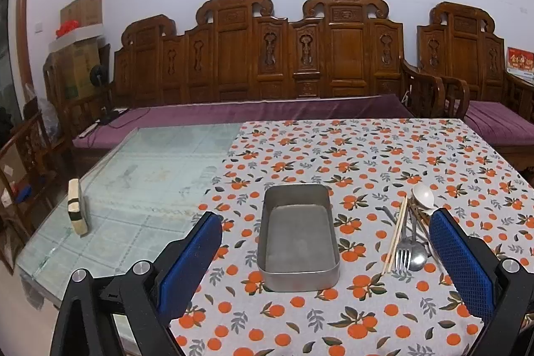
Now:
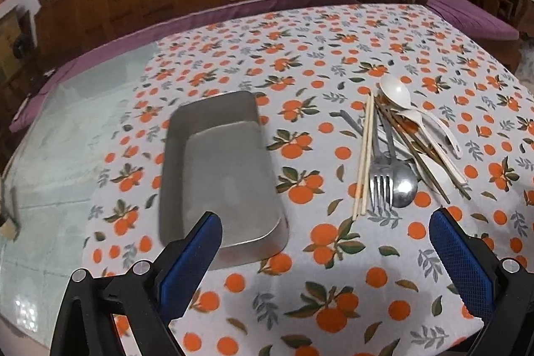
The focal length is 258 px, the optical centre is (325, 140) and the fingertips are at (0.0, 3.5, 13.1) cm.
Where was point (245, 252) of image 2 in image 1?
[308, 284]
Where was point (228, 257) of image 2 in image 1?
[295, 286]
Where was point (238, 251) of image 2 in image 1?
[302, 283]
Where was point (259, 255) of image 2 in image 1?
[317, 287]
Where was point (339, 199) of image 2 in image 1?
[374, 262]
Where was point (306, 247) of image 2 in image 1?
[349, 287]
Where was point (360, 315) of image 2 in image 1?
[377, 331]
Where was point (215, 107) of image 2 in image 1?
[297, 192]
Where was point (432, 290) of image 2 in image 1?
[427, 322]
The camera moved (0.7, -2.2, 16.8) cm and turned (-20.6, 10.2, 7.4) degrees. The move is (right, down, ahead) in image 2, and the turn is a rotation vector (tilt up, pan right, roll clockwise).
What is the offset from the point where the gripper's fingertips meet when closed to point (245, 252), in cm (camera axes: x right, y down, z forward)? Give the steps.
Match in image 1: (308, 284)
Lens distortion: too large to triangulate
Estimated depth ≈ 20.7 cm
Right of the camera ≈ -7.2 cm
Down from the camera ≈ 10.0 cm
Offset = (right, down, depth) - fingertips = (-7.2, 10.0, 20.7) - (0.0, 3.5, 13.1) = (-7.2, 6.5, 7.6) cm
Between the fingers? no
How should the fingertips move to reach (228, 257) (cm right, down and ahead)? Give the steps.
Match in image 1: (295, 286)
Lens distortion: too large to triangulate
Estimated depth ≈ 20.9 cm
Right of the camera ≈ -9.0 cm
Down from the camera ≈ 10.9 cm
Offset = (right, down, depth) - fingertips = (-9.0, 10.9, 20.9) - (0.0, 3.5, 13.1) = (-9.0, 7.4, 7.8) cm
Between the fingers? no
